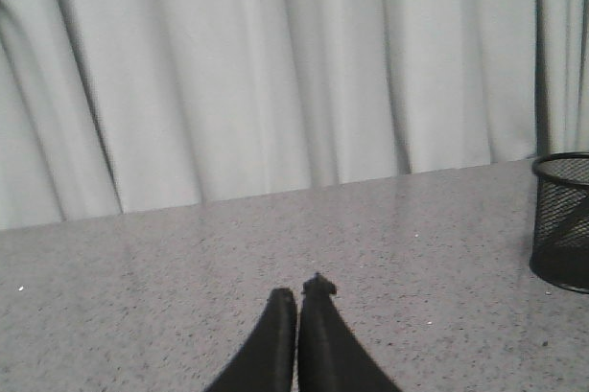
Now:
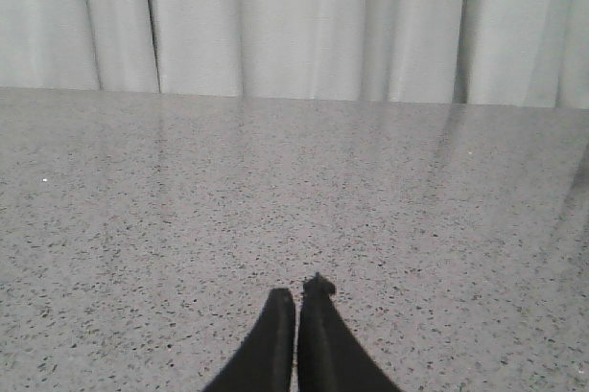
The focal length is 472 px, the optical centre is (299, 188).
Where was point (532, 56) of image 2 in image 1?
[460, 121]
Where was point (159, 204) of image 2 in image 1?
[131, 354]
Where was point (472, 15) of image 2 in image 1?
[399, 94]
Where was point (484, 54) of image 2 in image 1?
[418, 126]
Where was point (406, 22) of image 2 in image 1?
[341, 112]
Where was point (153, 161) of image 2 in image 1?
[121, 300]
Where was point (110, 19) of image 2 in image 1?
[65, 155]
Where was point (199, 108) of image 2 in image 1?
[161, 225]
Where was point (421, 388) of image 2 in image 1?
out of view
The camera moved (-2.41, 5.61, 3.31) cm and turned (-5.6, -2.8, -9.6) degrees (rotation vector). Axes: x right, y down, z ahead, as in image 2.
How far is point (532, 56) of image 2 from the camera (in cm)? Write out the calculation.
Same point in image 1: (460, 121)
Lens distortion: small
With the camera's turn undone = (460, 121) rotated by (5.6, 2.8, 9.6) degrees = (502, 103)
Parallax in y = 103 − 56 = 47 px
Pixels from centre = 103 − 188 = -85 px
Depth = (focal length × move down − pixels from centre × move ahead) / parallax = (472 × 5.61 − (-85) × 3.31) / 47 = (2647.92 − (-281.35)) / 47 = 2929.27 / 47 = 62.3 cm
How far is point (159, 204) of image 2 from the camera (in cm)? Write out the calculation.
Same point in image 1: (131, 354)
Lens distortion: small
With the camera's turn undone = (131, 354) rotated by (5.6, 2.8, 9.6) degrees = (140, 275)
Parallax in y = 275 − 204 = 71 px
Pixels from centre = 275 − 188 = 87 px
Depth = (focal length × move down − pixels from centre × move ahead) / parallax = (472 × 5.61 − 87 × 3.31) / 71 = (2647.92 − 287.97) / 71 = 2359.95 / 71 = 33.2 cm
